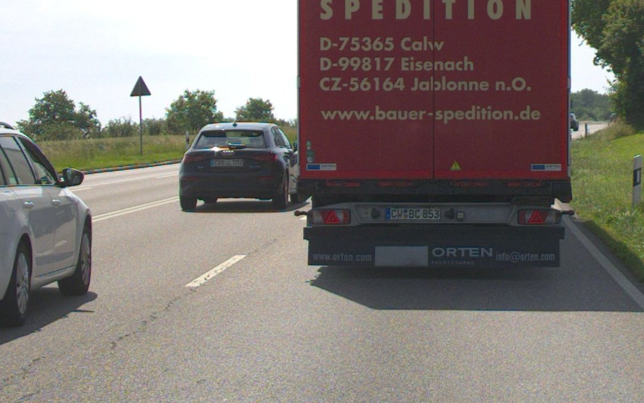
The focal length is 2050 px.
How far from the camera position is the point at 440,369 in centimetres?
1225

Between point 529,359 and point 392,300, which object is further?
point 392,300

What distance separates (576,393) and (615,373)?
94 centimetres

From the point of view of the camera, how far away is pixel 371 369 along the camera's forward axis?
40.9 feet

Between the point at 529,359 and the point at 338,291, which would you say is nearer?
the point at 529,359

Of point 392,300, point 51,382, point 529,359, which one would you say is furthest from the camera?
point 392,300

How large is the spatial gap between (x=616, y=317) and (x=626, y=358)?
2670 millimetres

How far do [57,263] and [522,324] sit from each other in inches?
139

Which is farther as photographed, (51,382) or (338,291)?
(338,291)

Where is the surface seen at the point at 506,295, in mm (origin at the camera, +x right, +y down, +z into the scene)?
(1590, 804, 17598)

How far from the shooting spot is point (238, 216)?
30.8m

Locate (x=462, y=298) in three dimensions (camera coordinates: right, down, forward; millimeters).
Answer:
(1184, 806, 17258)

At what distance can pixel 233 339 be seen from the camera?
1408 centimetres

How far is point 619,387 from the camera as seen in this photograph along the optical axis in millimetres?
11579

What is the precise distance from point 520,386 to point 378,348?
6.77ft

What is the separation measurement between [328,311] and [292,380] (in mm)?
4206

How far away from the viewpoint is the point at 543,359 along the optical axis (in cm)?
1292

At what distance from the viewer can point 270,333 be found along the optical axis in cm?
1434

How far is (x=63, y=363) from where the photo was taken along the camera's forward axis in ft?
41.8

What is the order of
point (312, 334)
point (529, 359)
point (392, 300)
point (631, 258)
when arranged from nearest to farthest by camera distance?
point (529, 359), point (312, 334), point (392, 300), point (631, 258)

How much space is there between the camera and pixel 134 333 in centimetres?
1438

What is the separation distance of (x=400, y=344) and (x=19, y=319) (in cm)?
267

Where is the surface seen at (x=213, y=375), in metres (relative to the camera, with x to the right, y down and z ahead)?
(-0.63, 1.01, 12.03)
